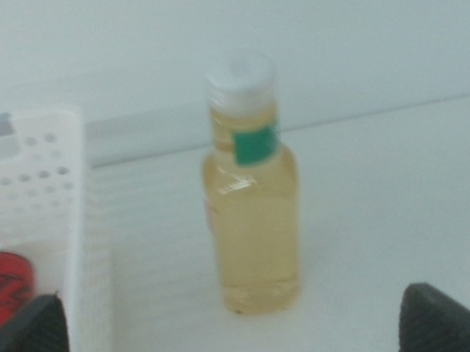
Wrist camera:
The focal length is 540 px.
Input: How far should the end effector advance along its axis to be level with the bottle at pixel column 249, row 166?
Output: About 20.2 cm.
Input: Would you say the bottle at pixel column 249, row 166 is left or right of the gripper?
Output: Right!
